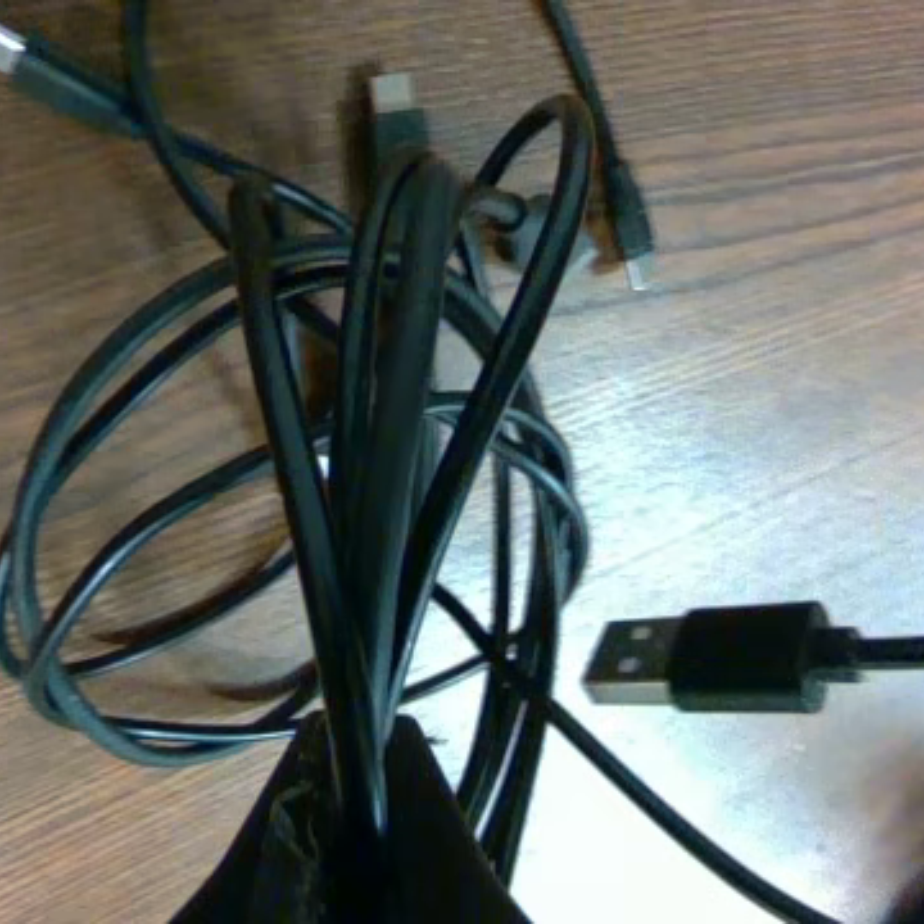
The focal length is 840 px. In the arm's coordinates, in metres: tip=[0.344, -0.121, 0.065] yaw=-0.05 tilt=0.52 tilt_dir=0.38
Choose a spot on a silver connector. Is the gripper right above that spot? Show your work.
Silver connector: pixel (624, 681)
Where the gripper would land: (188, 547)
Gap right in the image ≈ 0.035 m
Gap up in the image ≈ 0.003 m
Image right, in the arm's axes = (cos(yaw), sin(yaw)) = (cos(-0.05), sin(-0.05)) = (0.999, -0.050)
Image up, in the arm's axes = (-sin(yaw), cos(yaw)) = (0.050, 0.999)
Move = gap right × image right + gap up × image up = 0.035 × (0.999, -0.050) + 0.003 × (0.050, 0.999) = (0.035, 0.001) m
New position = tip + move = (0.344, -0.121) + (0.035, 0.001) = (0.379, -0.120) m
Distance to move = √(0.035² + 0.001²) = 0.035 m
Lined up (within 0.02 m)? 0.035 ≥ 0.02, so no
